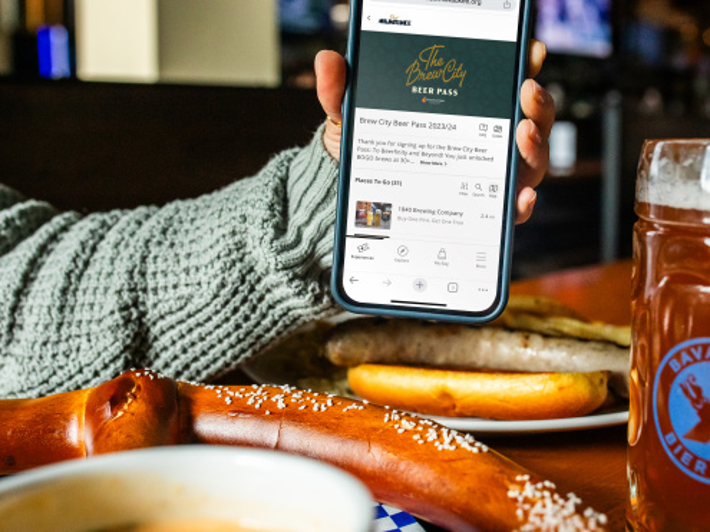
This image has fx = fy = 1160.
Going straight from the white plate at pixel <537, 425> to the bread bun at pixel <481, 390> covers 3.2 centimeters.
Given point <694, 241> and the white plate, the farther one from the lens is the white plate.
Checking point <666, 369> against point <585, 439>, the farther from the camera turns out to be point <585, 439>.
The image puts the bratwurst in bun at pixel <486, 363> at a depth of 58.8 centimeters.
